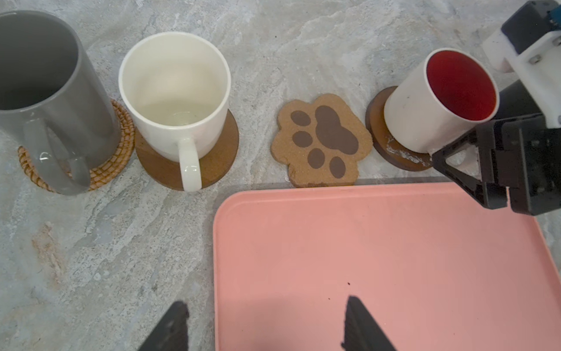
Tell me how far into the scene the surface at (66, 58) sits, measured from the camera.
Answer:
21.6 centimeters
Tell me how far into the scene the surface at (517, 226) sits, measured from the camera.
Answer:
36.4 centimeters
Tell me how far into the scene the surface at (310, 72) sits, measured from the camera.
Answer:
36.8 centimeters
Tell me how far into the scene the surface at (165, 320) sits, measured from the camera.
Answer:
8.5 centimeters
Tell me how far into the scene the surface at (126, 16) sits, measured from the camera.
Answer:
33.4 centimeters
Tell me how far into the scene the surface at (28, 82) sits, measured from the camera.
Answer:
22.5 centimeters
